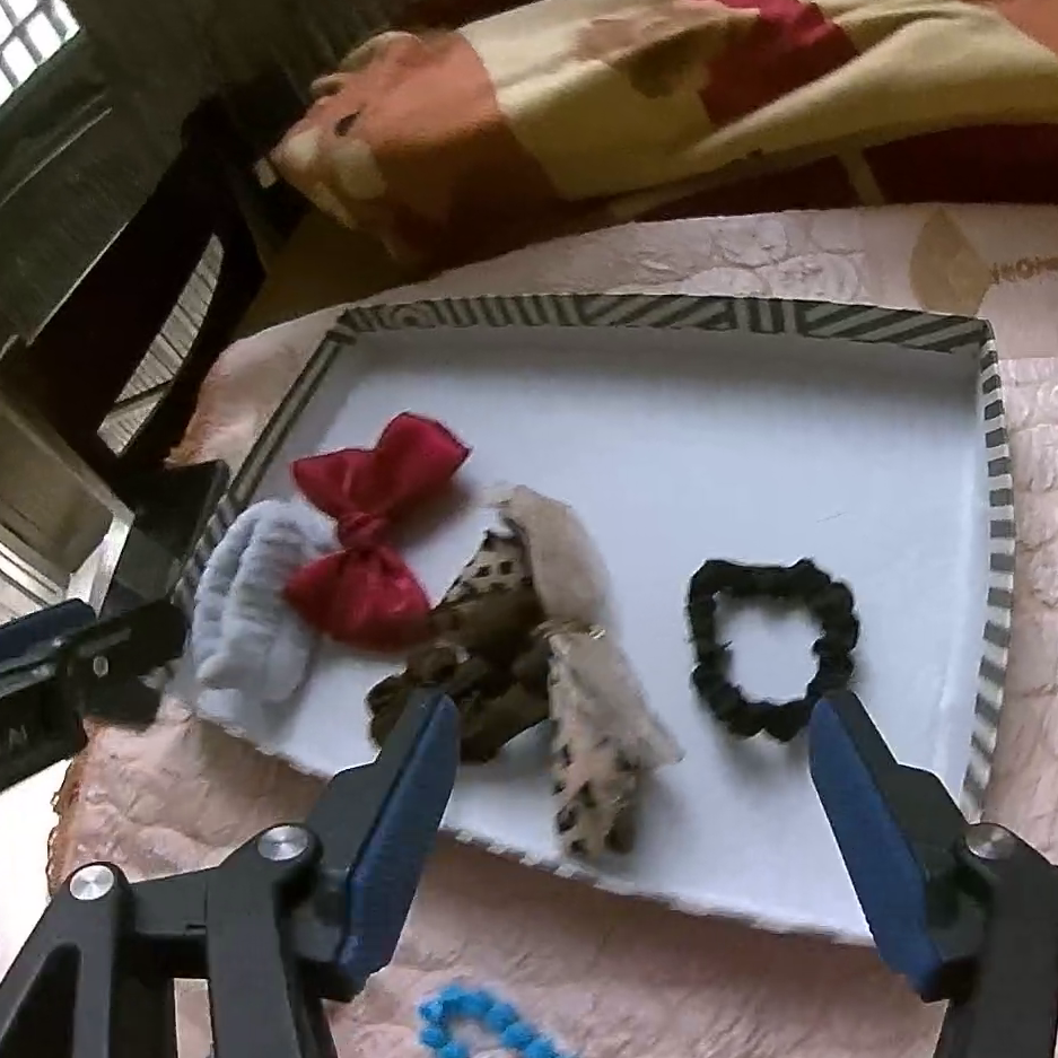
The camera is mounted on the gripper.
Of the red bow @ <356, 594> and the black scrunchie @ <807, 584>, the one with the larger depth is the red bow.
Side to side, the width of the black scrunchie @ <807, 584> is about 2.0 in.
